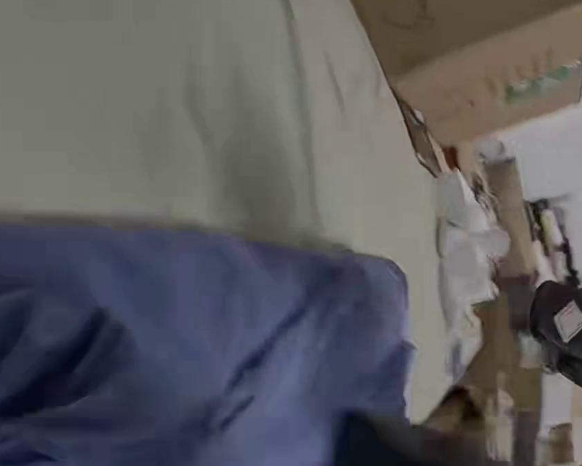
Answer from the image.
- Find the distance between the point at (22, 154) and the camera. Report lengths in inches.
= 5.4
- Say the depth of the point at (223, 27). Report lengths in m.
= 0.304
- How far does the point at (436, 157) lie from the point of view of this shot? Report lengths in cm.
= 100.8
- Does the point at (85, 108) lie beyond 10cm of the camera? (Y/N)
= Y
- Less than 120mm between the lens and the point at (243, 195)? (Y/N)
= N
